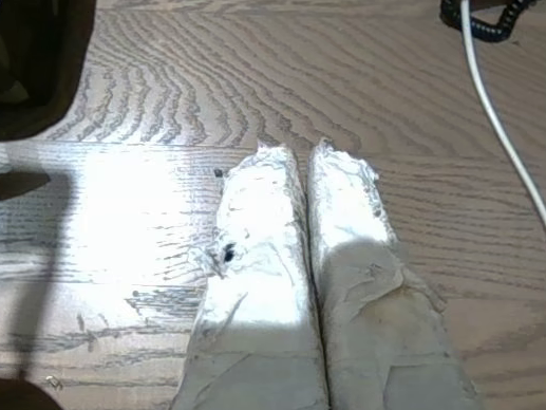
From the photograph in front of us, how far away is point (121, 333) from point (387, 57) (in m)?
0.363

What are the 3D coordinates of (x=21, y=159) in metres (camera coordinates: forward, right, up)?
(0.641, -0.239, 0.044)

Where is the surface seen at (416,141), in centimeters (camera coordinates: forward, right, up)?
(65.9, 13.5, 6.1)

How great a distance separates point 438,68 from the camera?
67.0cm

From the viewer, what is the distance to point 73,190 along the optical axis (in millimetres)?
639

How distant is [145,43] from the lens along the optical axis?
2.169 ft

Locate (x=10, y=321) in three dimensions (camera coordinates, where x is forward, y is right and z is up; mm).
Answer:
(621, -243, -108)

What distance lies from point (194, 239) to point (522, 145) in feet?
1.061

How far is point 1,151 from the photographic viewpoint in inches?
25.24

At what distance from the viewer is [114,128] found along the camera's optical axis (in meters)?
0.648

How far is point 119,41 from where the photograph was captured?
661mm

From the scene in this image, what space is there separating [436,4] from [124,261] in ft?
1.285

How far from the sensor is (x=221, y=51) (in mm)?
663

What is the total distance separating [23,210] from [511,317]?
0.465 m

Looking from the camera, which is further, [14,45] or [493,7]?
[493,7]

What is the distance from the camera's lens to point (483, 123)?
0.664 metres

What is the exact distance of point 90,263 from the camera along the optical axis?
630 mm

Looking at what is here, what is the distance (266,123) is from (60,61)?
208mm

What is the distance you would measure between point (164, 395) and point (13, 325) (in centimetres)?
15.3
